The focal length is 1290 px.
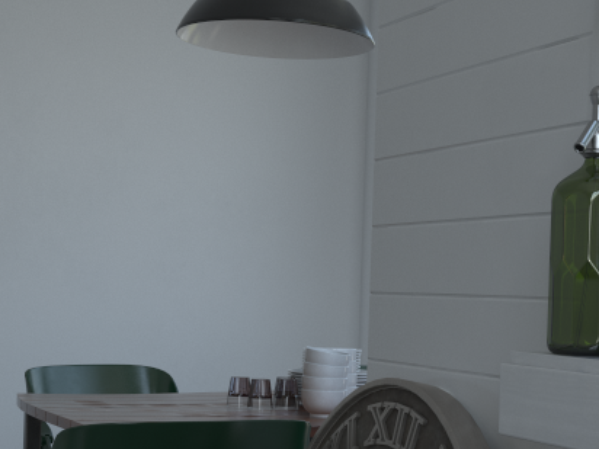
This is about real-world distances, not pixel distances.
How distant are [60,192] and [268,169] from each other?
131cm

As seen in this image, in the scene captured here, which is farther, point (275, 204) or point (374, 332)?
point (275, 204)

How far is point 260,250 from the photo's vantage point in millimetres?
8378

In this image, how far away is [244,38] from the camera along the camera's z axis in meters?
4.64

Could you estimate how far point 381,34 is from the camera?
2903mm

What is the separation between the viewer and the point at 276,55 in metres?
4.68

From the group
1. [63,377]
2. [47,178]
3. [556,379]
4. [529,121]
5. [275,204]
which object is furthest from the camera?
[275,204]

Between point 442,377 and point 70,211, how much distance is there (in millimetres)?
5655

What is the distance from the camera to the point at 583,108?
84.1 inches

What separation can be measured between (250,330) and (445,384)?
230 inches

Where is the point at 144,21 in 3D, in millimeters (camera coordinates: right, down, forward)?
(-924, -1231, 8161)

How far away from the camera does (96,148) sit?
802 cm

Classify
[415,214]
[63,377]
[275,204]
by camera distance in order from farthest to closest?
[275,204] → [63,377] → [415,214]

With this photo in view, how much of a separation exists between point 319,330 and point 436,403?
20.0 ft

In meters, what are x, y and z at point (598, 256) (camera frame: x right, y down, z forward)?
(1.04, 0.11, 4.44)

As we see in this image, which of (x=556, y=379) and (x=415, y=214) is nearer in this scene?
(x=556, y=379)

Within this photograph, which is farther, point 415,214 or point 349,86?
point 349,86

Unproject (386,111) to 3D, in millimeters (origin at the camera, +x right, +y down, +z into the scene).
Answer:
(191, -249, 2860)

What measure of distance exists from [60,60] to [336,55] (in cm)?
370

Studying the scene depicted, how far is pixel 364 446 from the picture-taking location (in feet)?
8.86

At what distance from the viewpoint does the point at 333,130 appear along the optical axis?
859cm

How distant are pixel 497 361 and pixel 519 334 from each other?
3.5 inches

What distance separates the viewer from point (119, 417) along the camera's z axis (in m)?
3.81
